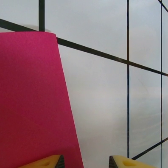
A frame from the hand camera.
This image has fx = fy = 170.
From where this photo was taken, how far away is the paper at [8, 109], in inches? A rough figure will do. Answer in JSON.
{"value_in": 3}
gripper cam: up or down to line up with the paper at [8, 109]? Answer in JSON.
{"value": "up"}
